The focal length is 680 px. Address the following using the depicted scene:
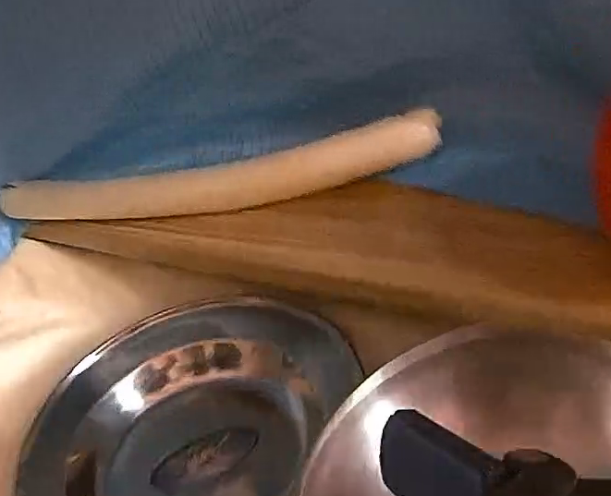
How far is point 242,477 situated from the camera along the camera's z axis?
10.34 inches

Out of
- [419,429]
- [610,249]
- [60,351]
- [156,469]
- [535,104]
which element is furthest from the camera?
[60,351]

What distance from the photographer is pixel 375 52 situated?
278 mm

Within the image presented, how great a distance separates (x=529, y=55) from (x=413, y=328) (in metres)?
0.12

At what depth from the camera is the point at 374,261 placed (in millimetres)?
246

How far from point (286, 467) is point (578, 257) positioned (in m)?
0.14

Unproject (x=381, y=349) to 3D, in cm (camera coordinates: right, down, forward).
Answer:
(3.2, 4.2, 28.2)

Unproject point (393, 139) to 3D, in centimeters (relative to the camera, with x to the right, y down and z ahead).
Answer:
(3.5, -4.2, 26.6)

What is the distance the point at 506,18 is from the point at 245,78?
4.96 inches

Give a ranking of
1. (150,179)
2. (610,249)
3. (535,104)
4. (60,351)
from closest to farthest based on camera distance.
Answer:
(610,249), (535,104), (150,179), (60,351)

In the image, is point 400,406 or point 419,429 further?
point 400,406

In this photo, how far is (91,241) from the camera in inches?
13.46

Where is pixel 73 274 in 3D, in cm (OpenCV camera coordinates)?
(-13.3, 1.6, 37.9)

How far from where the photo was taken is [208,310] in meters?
0.32

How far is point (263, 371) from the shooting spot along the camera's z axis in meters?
0.30

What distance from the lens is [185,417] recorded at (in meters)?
0.29

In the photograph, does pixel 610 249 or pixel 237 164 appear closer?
pixel 610 249

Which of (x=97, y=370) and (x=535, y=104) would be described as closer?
(x=535, y=104)

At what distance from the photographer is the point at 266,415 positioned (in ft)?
0.93

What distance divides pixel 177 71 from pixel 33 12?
7.8 cm

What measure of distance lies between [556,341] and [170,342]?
7.31 inches

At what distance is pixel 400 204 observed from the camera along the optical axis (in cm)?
26.0

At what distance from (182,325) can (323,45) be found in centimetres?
14.5
